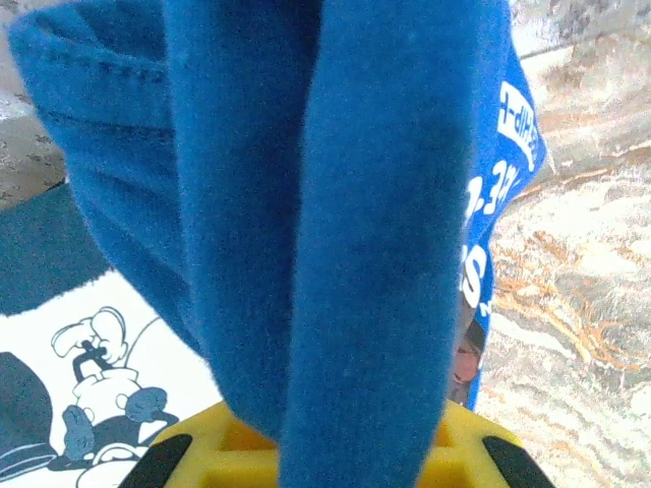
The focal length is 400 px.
Question: How far off is the surface at <59, 342> from whoever took this picture? No need to be exact.
Answer: 236 millimeters

Question: From this vantage point, how far off is the surface at <538, 290>? No need to be exact.
Answer: 315 millimeters

Question: What's the depth of the surface at <151, 321> in this frame? No need to be exact.
Answer: 232 millimeters

Question: Checking: how far is the surface at <155, 342> from my camera right now? No need to be exact.
Answer: 233 millimeters

Question: What's the distance from my viewpoint to the surface at <524, 28>? No need to be exact.
Answer: 328 millimeters

